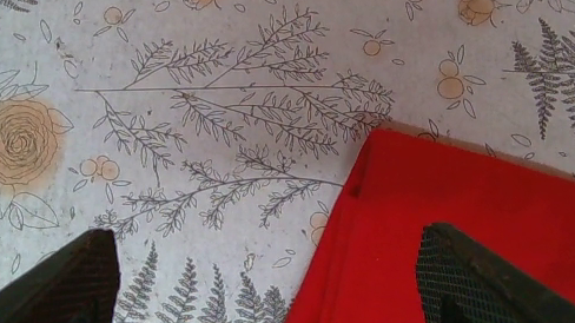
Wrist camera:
With respect to the floral cloth at <159, 14>, the red cloth at <356, 320> is positioned to the right in the frame.
Sliding the red cloth at <356, 320> over to the floral cloth at <159, 14> would move it in the image in this vertical direction: up.
